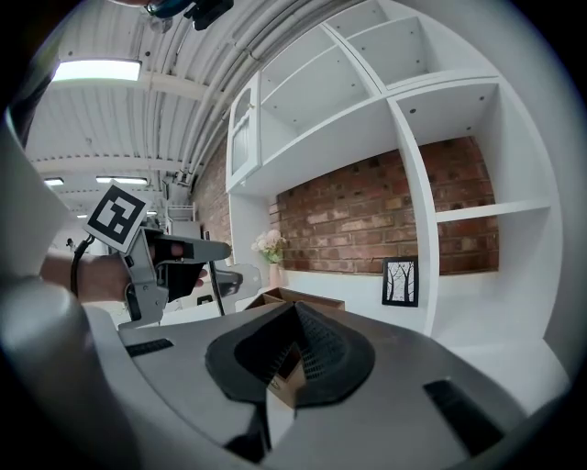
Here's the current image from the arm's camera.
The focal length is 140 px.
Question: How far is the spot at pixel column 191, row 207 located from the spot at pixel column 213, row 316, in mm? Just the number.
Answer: 3238

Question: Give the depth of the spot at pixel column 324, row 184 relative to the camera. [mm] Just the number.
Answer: 637

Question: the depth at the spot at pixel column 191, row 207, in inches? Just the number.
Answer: 107.6

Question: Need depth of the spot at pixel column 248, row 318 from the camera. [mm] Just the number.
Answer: 84

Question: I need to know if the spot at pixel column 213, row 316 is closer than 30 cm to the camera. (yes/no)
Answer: no

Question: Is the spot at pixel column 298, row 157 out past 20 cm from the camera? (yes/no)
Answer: yes

